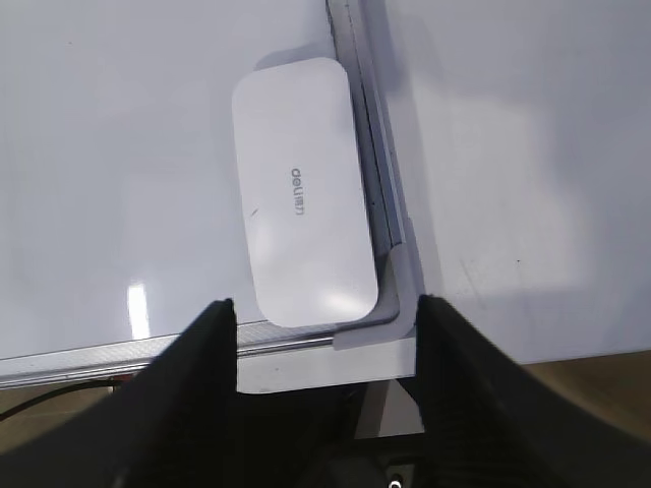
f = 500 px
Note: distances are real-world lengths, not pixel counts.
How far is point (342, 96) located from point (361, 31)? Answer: 5.4 cm
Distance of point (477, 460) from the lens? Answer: 8.0 cm
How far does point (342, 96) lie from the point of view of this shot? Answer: 24.1 cm
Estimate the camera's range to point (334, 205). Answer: 23.6 cm
